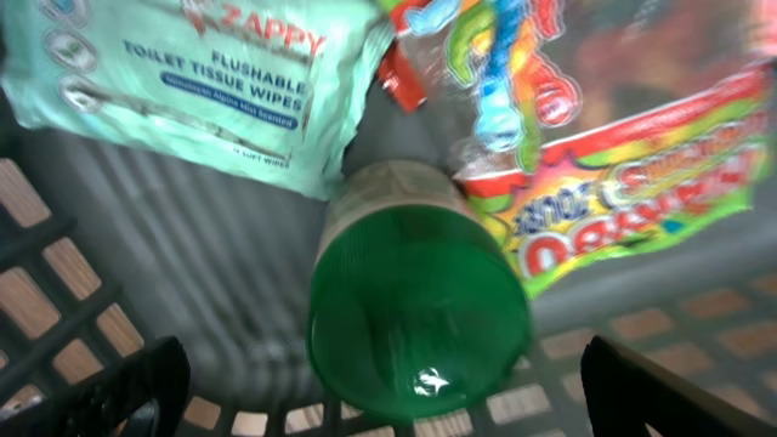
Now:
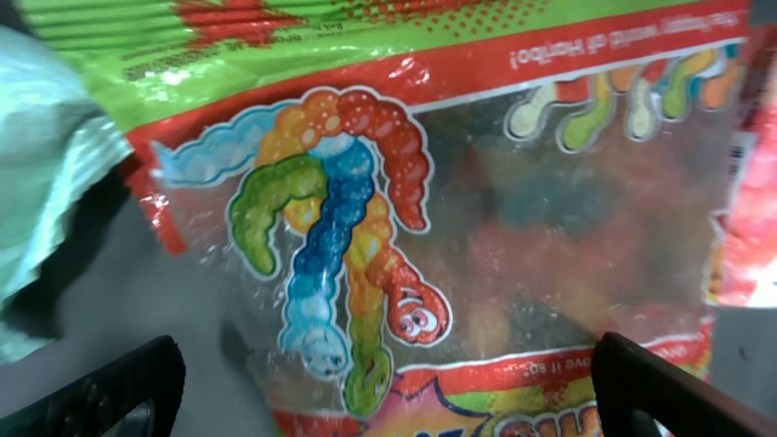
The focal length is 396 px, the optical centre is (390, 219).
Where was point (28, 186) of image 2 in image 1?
[352, 76]
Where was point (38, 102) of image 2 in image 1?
[356, 24]
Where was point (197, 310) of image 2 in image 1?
[421, 151]
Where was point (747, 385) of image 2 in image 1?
out of view
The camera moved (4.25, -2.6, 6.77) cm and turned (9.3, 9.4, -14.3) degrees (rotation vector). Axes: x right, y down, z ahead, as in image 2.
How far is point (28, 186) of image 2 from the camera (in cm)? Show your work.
Same point in image 1: (352, 76)
Lens distortion: small
With the camera's turn undone = (352, 76) rotated by (-9.3, -9.4, 14.3) degrees = (317, 130)
Disparity in x = 317 − 28 = 289 px
Pixels from centre = 317 − 390 = -73 px
Depth = (focal length × move right − pixels from centre × move ahead) / disparity = (396 × 4.25 − (-73) × 6.77) / 289 = (1683 − (-494.21)) / 289 = 2177.21 / 289 = 7.5 cm
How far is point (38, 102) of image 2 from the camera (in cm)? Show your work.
Same point in image 1: (356, 24)
Lens distortion: small
With the camera's turn undone = (356, 24) rotated by (-9.3, -9.4, 14.3) degrees = (334, 85)
Disparity in x = 334 − 38 = 296 px
Pixels from centre = 334 − 390 = -56 px
Depth = (focal length × move right − pixels from centre × move ahead) / disparity = (396 × 4.25 − (-56) × 6.77) / 296 = (1683 − (-379.12)) / 296 = 2062.12 / 296 = 7.0 cm
